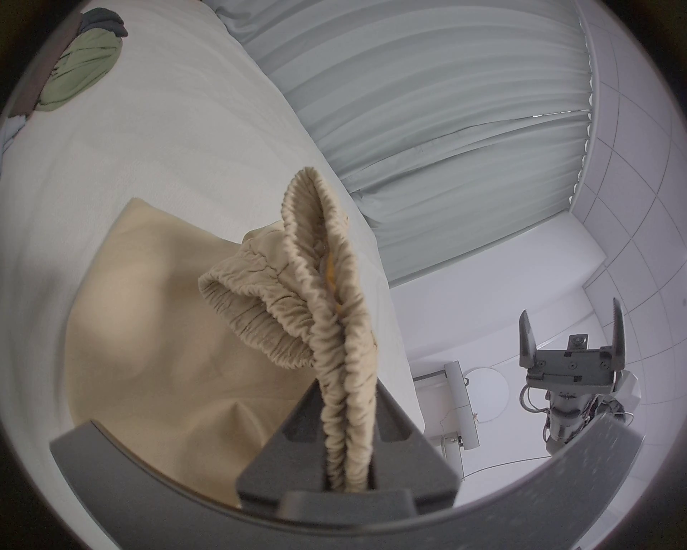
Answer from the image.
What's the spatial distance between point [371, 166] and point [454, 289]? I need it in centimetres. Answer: 150.9cm
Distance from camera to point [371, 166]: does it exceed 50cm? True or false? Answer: True
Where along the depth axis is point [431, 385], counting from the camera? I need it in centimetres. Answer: 195.9cm
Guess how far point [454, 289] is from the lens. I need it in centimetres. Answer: 181.3cm
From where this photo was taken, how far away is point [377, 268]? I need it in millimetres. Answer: 1093mm
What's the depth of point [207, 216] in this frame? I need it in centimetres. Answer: 17.8cm
